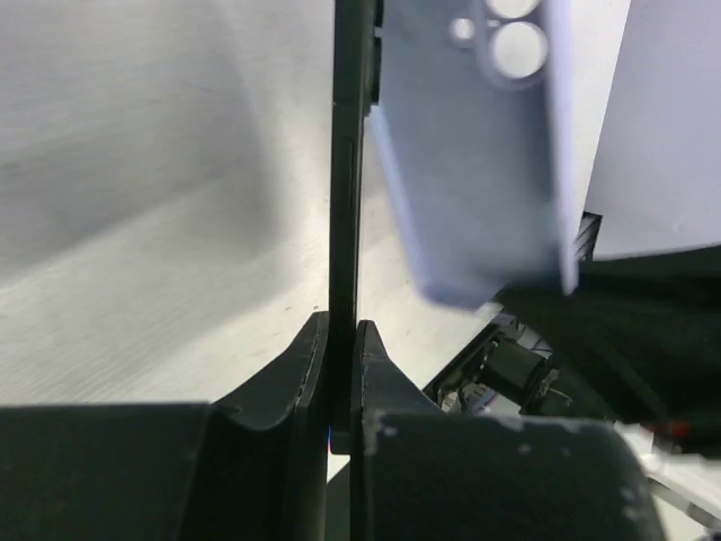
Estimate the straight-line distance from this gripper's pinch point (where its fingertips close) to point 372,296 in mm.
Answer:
169

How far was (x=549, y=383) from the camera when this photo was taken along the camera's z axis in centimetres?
46.1

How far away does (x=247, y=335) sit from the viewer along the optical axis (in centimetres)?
24.5

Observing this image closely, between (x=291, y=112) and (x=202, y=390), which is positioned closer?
(x=291, y=112)

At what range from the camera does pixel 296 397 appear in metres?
0.08

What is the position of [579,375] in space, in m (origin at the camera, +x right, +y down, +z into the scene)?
(0.094, 0.043, 0.187)

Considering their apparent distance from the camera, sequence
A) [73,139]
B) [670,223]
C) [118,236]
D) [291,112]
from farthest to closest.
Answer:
[670,223] > [291,112] > [118,236] > [73,139]

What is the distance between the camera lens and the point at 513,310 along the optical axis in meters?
0.19

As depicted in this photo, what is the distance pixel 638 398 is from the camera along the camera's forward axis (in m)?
0.18

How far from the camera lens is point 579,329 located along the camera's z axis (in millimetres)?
179

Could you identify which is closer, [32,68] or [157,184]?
[32,68]

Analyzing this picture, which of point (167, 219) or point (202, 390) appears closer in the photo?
point (167, 219)

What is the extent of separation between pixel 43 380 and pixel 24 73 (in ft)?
0.37

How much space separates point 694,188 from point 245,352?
0.59 meters

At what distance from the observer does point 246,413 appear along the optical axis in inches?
2.83

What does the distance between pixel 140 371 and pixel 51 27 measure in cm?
14.0

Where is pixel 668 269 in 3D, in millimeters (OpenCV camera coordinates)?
(122, -2, 172)

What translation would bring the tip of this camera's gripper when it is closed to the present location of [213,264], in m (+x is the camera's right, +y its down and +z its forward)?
(-0.064, -0.022, 0.063)

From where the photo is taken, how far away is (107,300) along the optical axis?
0.596 feet

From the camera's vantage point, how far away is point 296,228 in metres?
0.24

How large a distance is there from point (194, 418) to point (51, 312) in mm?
169

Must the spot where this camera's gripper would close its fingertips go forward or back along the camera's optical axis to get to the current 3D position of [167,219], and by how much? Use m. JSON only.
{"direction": "forward", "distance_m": 0.037}

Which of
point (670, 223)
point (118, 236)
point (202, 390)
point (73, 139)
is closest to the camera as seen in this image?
point (73, 139)

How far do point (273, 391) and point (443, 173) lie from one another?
10.6cm

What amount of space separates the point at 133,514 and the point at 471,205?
154 mm

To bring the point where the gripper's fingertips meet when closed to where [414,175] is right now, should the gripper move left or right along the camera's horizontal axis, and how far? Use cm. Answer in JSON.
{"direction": "right", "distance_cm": 2.6}

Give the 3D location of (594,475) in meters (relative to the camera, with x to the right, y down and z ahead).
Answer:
(0.017, 0.014, 0.031)
